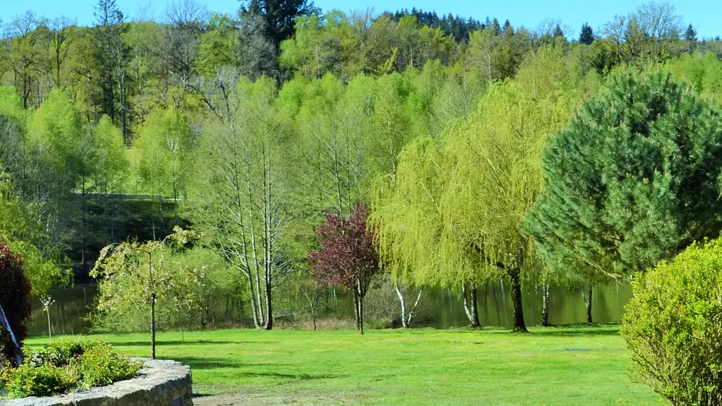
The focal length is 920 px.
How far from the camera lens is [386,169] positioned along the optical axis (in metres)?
54.9

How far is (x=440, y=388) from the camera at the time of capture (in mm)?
18165

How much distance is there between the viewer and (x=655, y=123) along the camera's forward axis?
83.1 ft

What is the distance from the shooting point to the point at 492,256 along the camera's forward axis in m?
33.1

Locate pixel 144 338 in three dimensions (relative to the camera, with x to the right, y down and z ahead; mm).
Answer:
(-7617, 4797, 33529)

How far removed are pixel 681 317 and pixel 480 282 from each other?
78.9 feet

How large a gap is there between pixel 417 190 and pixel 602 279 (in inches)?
343

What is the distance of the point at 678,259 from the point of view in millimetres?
11403

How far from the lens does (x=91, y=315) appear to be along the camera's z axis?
45.2m

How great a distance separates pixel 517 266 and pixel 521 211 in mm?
2246

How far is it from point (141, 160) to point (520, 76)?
34.1 meters

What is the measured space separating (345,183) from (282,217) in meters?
8.06

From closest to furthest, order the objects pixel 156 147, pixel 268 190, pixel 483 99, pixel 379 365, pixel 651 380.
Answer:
pixel 651 380
pixel 379 365
pixel 483 99
pixel 268 190
pixel 156 147

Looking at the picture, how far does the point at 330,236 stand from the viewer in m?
40.3

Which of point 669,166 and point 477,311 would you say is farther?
point 477,311

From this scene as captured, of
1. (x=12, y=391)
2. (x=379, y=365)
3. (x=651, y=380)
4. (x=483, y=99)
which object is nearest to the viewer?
(x=12, y=391)

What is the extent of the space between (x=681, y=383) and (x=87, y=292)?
51.9 meters

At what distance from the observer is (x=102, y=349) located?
10.8 metres

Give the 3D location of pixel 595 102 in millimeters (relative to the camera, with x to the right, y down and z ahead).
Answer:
(6789, -2922, 26258)

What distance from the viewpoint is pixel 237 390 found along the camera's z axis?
1753 centimetres

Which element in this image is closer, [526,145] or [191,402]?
[191,402]

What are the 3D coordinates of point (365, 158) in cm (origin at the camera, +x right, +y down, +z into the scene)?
(30, -261, 5430)

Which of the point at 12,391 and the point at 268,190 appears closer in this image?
the point at 12,391
